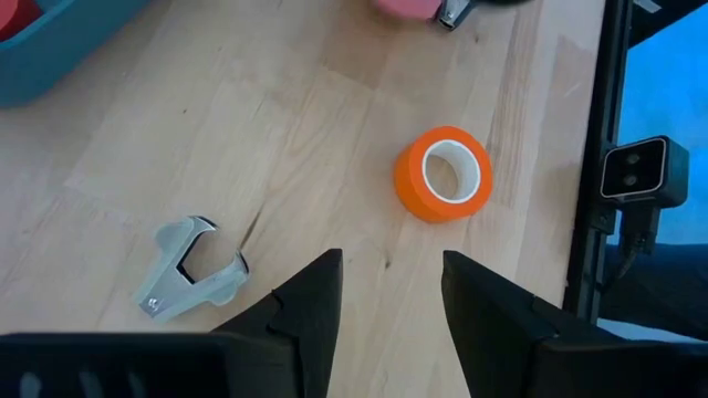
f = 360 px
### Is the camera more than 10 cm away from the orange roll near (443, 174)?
Yes.

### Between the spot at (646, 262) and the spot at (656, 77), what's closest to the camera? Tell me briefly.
The spot at (646, 262) is in front.

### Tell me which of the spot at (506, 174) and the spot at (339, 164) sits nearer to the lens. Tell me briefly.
The spot at (339, 164) sits closer.

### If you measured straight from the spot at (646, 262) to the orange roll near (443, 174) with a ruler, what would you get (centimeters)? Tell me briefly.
Roughly 16.7 cm in a straight line.

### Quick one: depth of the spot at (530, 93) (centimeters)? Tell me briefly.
About 29.8 cm.

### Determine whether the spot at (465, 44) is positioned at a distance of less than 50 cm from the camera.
Yes.

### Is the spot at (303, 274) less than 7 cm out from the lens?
No.

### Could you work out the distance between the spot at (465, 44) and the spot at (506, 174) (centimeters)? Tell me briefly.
Just about 11.0 cm.

